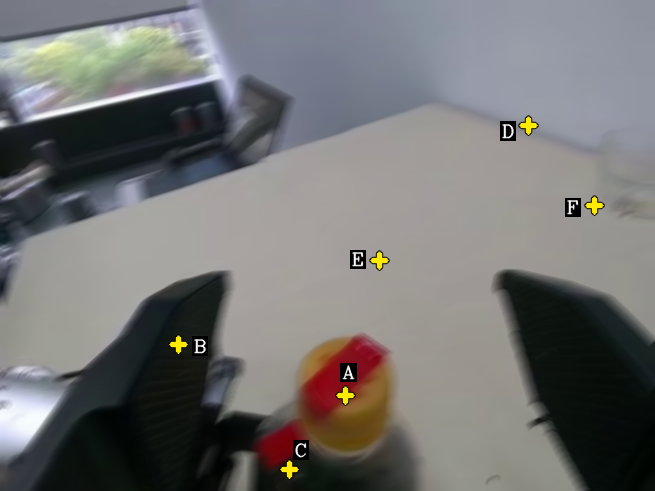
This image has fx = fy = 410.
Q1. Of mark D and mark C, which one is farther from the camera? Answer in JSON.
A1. {"value": "mark D"}

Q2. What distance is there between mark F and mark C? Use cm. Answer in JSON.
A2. {"value_cm": 46}

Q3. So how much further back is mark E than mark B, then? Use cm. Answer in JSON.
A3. {"value_cm": 36}

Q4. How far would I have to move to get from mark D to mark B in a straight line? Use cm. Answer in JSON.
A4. {"value_cm": 68}

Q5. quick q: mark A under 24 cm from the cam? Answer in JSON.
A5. {"value": true}

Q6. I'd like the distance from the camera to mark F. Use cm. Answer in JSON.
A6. {"value_cm": 45}

